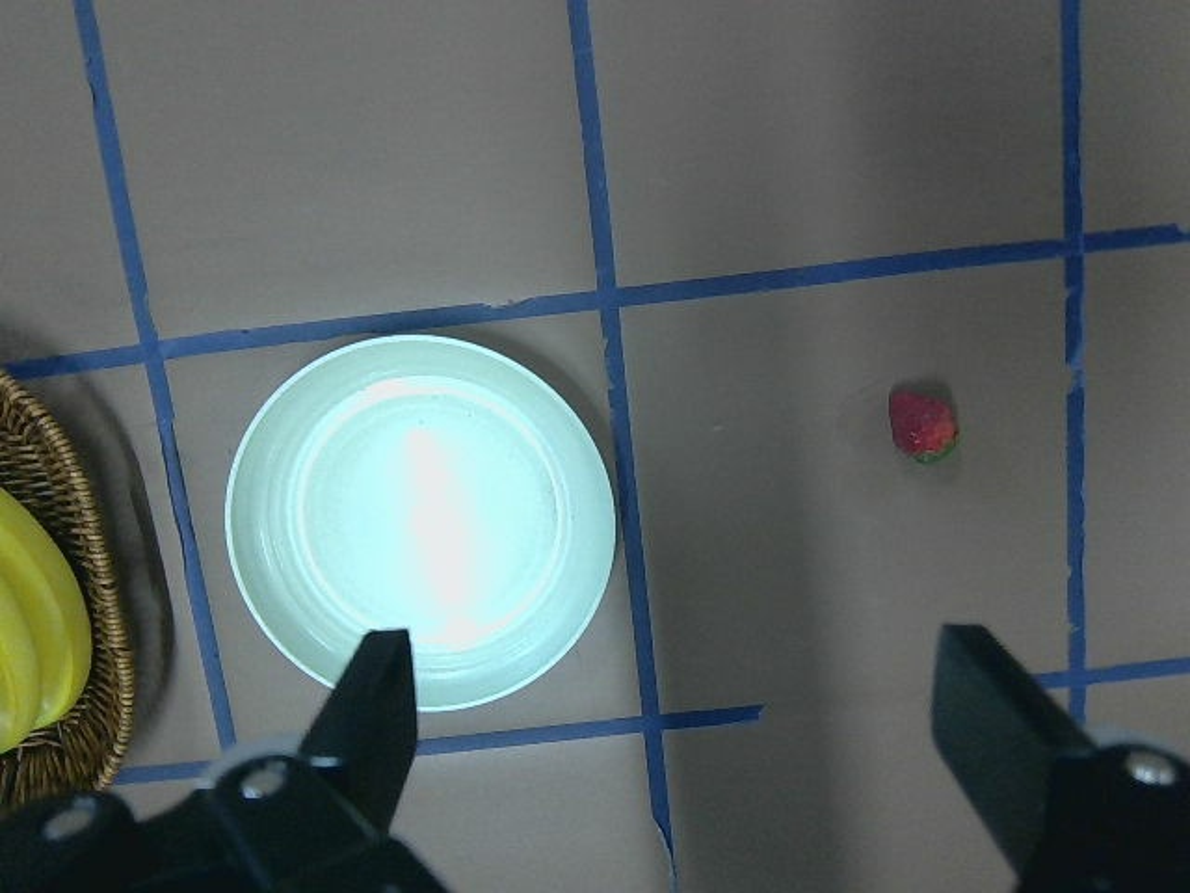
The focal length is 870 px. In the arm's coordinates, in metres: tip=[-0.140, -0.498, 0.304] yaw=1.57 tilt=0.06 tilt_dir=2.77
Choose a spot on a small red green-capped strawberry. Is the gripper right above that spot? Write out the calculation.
Small red green-capped strawberry: at (923, 423)
Going straight down, the gripper lands at: (631, 432)
Offset right in the picture: about 0.143 m
Offset up in the picture: about 0.006 m
Picture right, in the arm's axes = (cos(yaw), sin(yaw)) = (cos(1.57), sin(1.57)) = (0.001, 1.000)
Picture up, in the arm's axes = (-sin(yaw), cos(yaw)) = (-1.000, 0.001)
Move = offset right * picture right + offset up * picture up = 0.143 * (0.001, 1.000) + 0.006 * (-1.000, 0.001) = (-0.006, 0.143) m
Target = tip + move = (-0.140, -0.498) + (-0.006, 0.143) = (-0.146, -0.355) m
Length of the move = sqrt((-0.006)^2 + 0.143^2) = 0.143 m
Lined up (within 0.02 m)? 0.143 >= 0.02, so no
